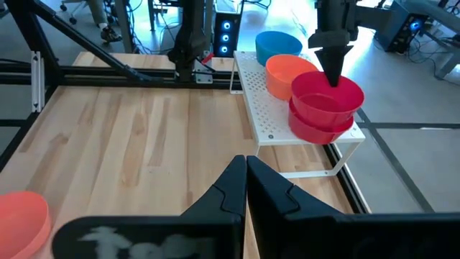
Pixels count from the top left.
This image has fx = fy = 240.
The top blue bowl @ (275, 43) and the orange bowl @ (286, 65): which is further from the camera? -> the top blue bowl
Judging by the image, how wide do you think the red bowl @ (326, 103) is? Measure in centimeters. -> 11.6 cm
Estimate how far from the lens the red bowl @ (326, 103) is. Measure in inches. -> 17.3 in
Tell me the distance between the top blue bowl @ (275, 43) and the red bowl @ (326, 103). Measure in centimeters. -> 26.0 cm
